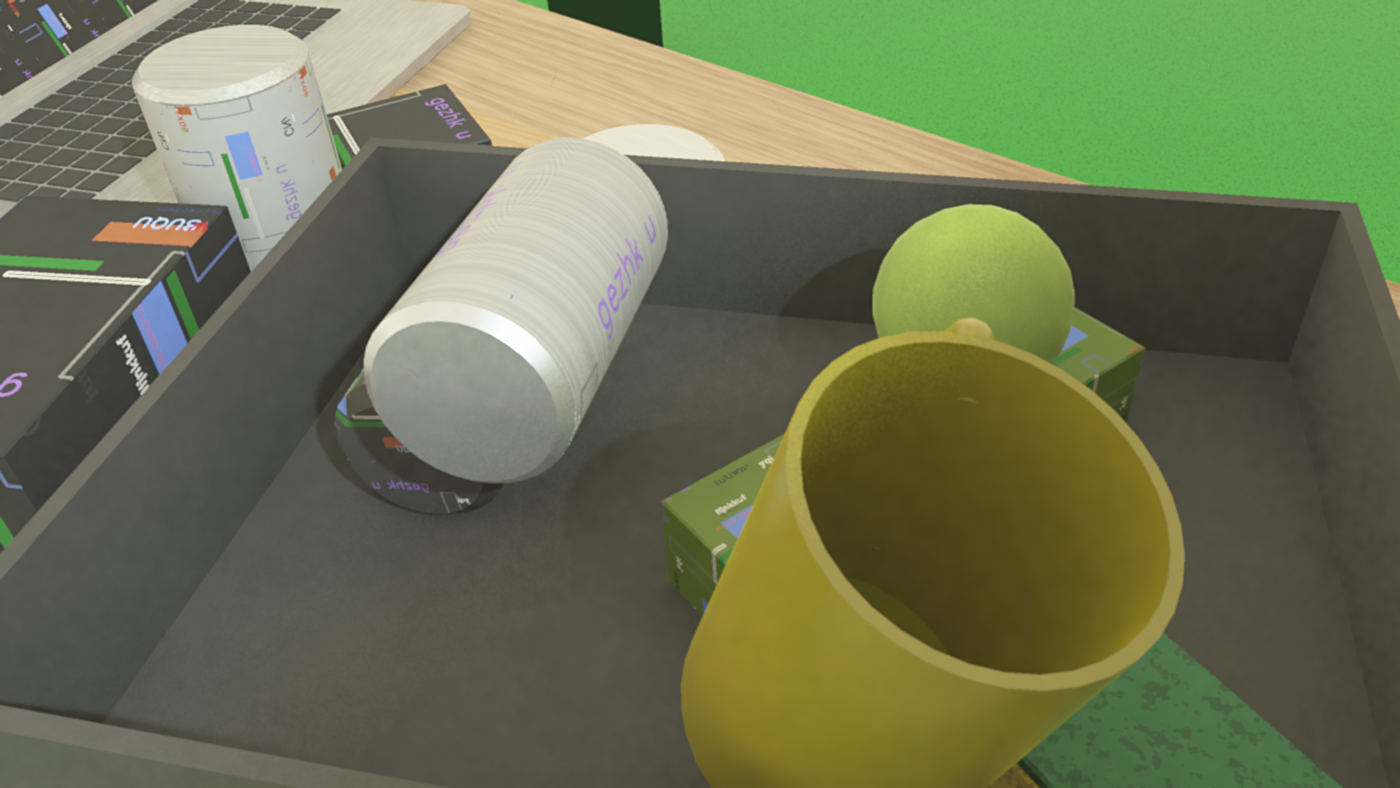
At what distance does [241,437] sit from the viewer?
435 millimetres

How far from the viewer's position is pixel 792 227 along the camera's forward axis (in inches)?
19.40

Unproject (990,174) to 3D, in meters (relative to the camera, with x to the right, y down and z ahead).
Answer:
(0.151, -0.114, 0.615)

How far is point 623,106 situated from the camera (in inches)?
27.39

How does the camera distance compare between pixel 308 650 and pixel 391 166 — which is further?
pixel 391 166

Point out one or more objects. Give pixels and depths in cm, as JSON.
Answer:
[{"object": "box", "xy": [94, 324], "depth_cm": 44.2}]

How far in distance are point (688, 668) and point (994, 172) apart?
1.286 ft

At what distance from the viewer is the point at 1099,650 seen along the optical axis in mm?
252

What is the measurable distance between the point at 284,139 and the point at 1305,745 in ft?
1.463

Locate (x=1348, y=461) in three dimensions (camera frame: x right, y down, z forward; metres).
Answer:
(0.219, 0.023, 0.399)

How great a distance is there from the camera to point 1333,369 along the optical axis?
1.393ft

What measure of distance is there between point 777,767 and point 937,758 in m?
0.045

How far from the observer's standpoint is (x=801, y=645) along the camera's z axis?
0.235 meters

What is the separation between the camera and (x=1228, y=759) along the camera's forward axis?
314 mm

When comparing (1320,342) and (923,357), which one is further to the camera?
(1320,342)

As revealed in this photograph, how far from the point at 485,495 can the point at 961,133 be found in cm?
198.1

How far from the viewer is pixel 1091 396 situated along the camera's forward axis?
10.15 inches

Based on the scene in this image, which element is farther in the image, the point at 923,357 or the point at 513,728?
the point at 513,728
